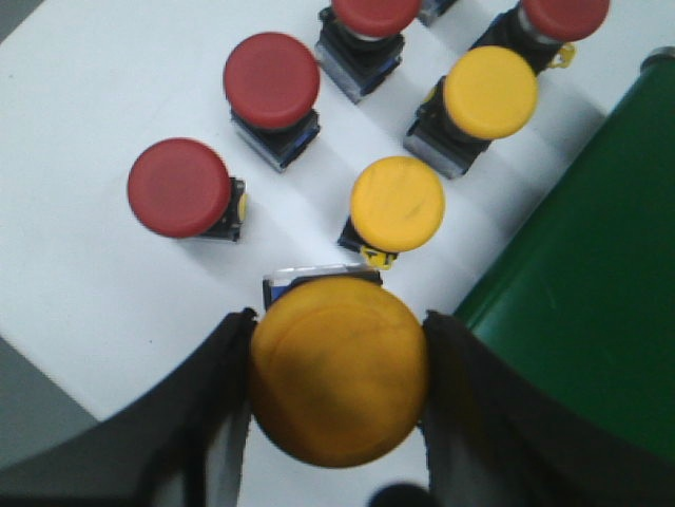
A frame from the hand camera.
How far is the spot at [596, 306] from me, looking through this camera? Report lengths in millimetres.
It's about 212 mm away.
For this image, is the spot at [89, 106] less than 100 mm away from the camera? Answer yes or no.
no
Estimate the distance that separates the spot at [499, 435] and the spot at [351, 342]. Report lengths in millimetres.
39 mm or so.
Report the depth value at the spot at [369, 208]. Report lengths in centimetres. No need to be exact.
It's 21 cm away.
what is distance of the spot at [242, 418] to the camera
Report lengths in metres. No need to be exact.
Roughly 0.10 m.
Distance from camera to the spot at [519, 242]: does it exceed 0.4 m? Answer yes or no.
no
